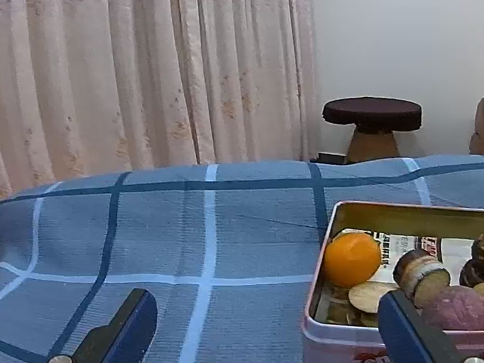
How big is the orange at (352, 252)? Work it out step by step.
Real size ≈ 3.6 cm
Opposite edges: (352, 232), (352, 286)
Apparent size = 286 − 232 = 54 px
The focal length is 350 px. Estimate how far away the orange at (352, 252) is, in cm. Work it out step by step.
Distance = focal length × real size ÷ apparent size = 350 × 3.6 ÷ 54 = 23.3 cm
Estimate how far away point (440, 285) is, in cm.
21.3
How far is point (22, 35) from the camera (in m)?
0.740
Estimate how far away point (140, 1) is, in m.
1.131
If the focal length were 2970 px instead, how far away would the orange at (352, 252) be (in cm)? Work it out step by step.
Distance = focal length × real size ÷ apparent size = 2970 × 3.6 ÷ 54 = 198.0 cm
